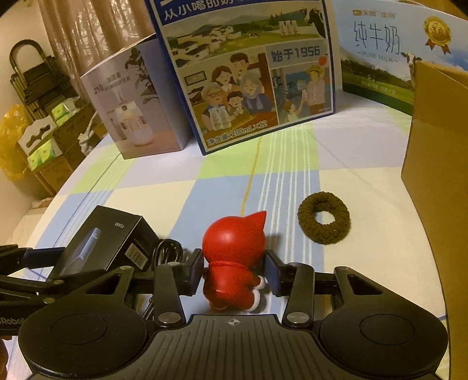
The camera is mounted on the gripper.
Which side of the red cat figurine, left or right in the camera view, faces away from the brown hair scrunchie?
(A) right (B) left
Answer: B
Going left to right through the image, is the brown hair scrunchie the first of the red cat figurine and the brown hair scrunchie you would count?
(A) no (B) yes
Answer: A
